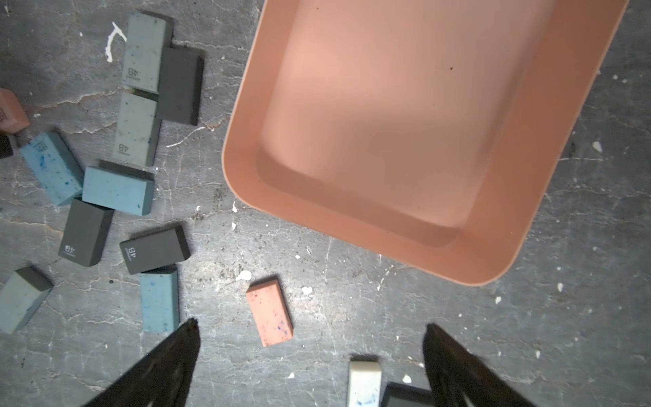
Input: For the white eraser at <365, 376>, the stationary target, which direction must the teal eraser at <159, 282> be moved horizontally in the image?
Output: right
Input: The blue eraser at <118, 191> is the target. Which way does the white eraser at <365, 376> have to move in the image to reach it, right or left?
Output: left
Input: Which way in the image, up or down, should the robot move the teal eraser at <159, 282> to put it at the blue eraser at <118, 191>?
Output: up
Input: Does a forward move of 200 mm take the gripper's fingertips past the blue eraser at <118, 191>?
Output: yes
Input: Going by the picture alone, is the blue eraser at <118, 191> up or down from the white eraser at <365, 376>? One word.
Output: up
